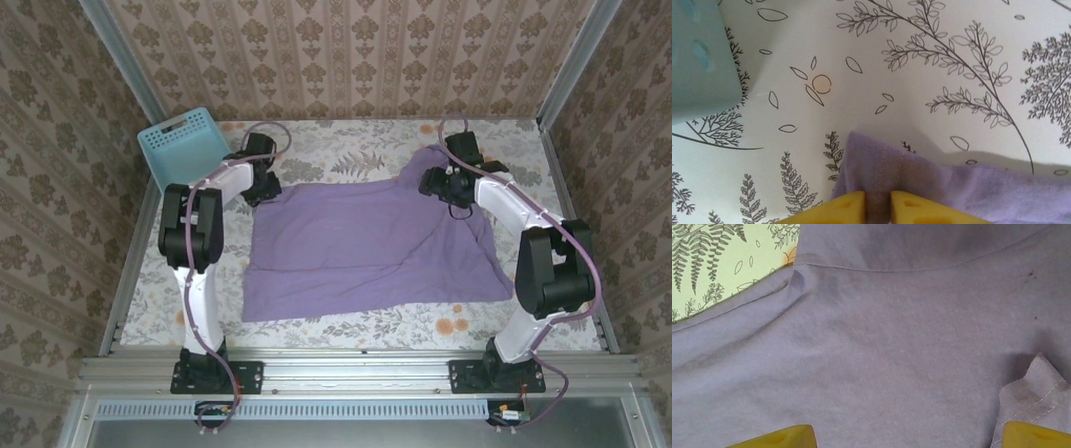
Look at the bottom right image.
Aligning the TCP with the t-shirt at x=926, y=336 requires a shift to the right.
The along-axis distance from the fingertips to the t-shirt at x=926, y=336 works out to 100 millimetres.
